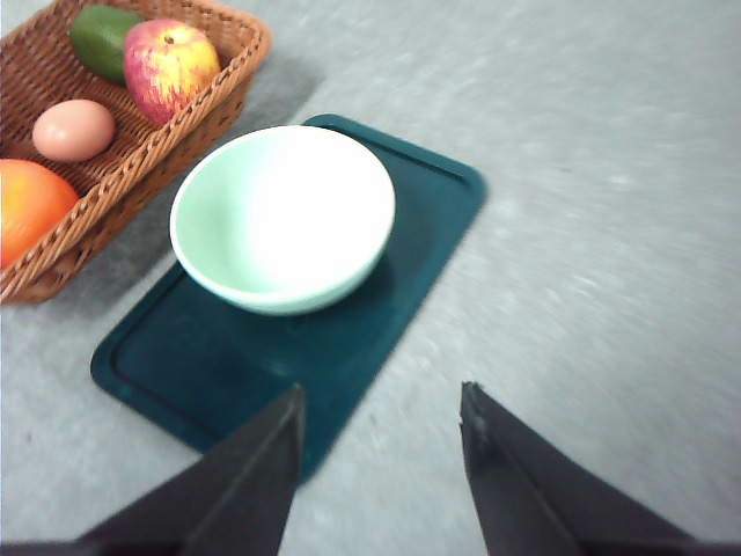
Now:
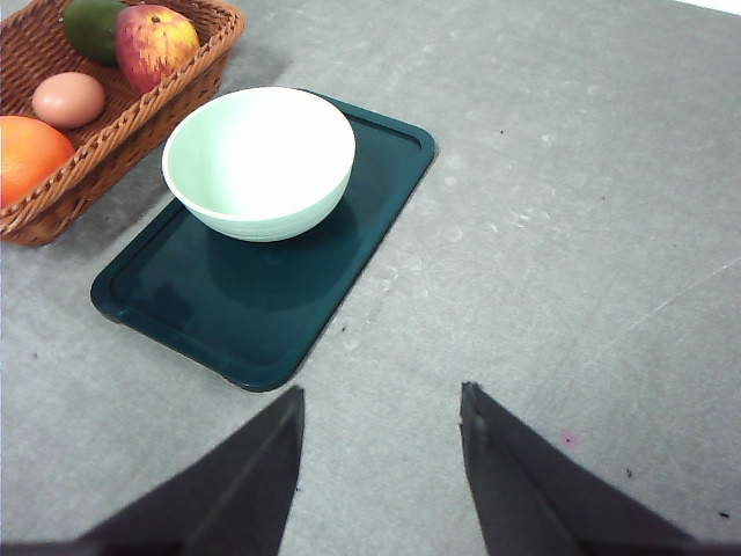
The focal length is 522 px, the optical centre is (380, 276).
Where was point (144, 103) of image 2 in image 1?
[153, 144]
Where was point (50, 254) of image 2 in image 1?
[50, 313]
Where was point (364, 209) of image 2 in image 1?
[400, 267]
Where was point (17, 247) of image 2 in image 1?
[16, 304]
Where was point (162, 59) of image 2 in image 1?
[176, 87]
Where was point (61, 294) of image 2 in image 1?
[61, 363]
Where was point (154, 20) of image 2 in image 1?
[167, 40]
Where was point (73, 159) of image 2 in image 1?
[70, 216]
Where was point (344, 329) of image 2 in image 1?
[373, 419]
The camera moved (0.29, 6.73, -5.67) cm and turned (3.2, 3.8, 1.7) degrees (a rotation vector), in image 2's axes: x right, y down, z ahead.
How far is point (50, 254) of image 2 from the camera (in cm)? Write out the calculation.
Match in image 1: (50, 313)
Lens distortion: small
Without the rotation = (50, 313) rotated by (-3.2, -3.8, -1.7) degrees = (-1, 356)
Shift in y = 356 − 254 = 102 px
Pixels from centre = 356 − 276 = 80 px
Depth = (focal length × move down − pixels from centre × move ahead) ÷ shift = (522 × 6.73 − 80 × (-5.67)) ÷ 102 = (3513.06 − (-453.6)) ÷ 102 = 3966.66 ÷ 102 = 38.9 cm
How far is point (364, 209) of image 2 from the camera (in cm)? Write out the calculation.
Match in image 1: (400, 267)
Lens distortion: small
Without the rotation = (400, 267) rotated by (-3.2, -3.8, -1.7) degrees = (366, 296)
Shift in y = 296 − 209 = 87 px
Pixels from centre = 296 − 276 = 20 px
Depth = (focal length × move down − pixels from centre × move ahead) ÷ shift = (522 × 6.73 − 20 × (-5.67)) ÷ 87 = (3513.06 − (-113.4)) ÷ 87 = 3626.46 ÷ 87 = 41.7 cm
